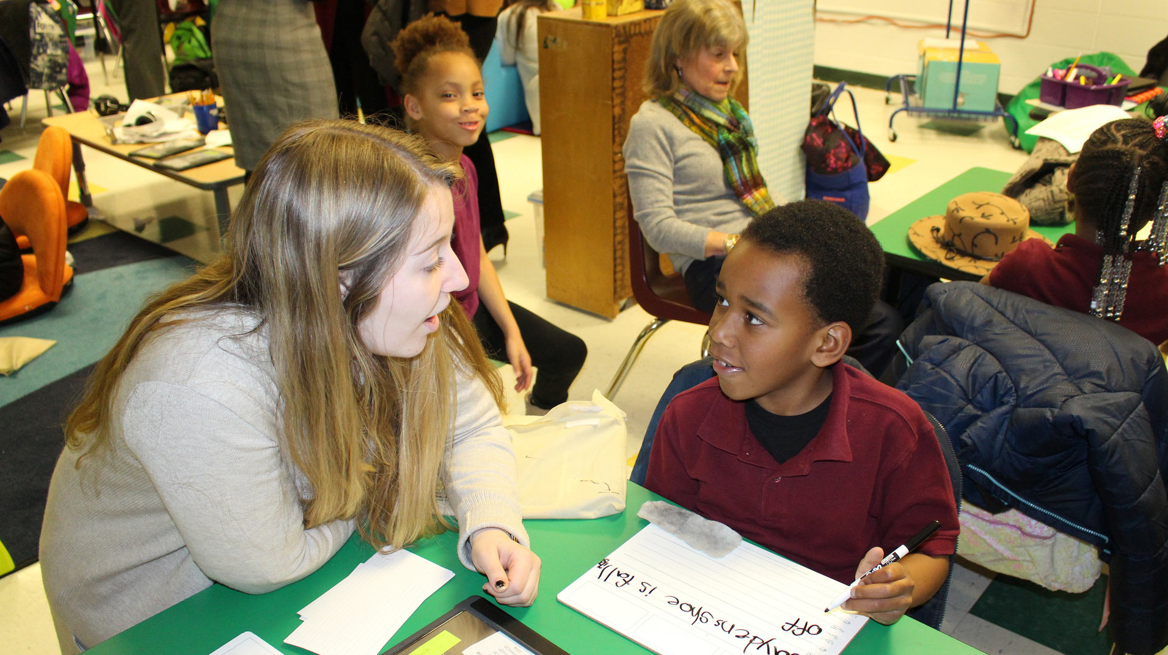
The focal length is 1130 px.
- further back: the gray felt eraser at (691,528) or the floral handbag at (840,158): the floral handbag
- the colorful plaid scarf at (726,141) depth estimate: 233.3 cm
